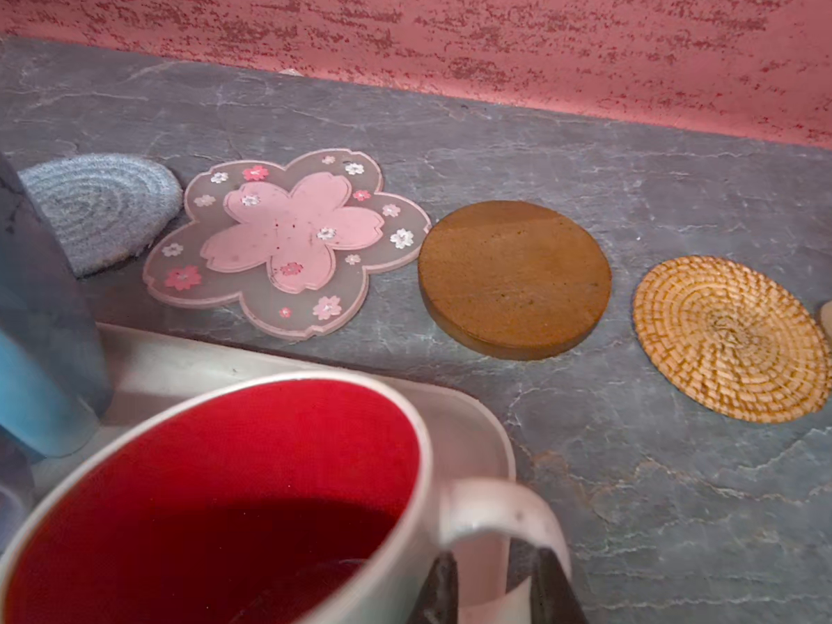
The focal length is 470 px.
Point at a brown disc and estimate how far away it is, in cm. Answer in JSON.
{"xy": [516, 271], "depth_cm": 26.5}
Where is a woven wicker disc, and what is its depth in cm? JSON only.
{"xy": [729, 335], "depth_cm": 25.8}
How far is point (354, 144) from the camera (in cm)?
34.4
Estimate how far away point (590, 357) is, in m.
0.247
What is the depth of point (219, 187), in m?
0.298
